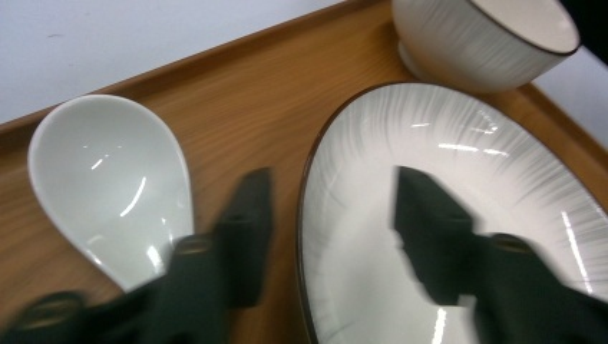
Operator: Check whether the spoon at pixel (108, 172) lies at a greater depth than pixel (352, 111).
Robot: No.
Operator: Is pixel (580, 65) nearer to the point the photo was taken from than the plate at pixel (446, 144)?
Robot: No.
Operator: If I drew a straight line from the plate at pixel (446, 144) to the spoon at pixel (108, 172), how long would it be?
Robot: I'd say 164 millimetres.
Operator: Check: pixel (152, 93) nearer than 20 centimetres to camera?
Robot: Yes.
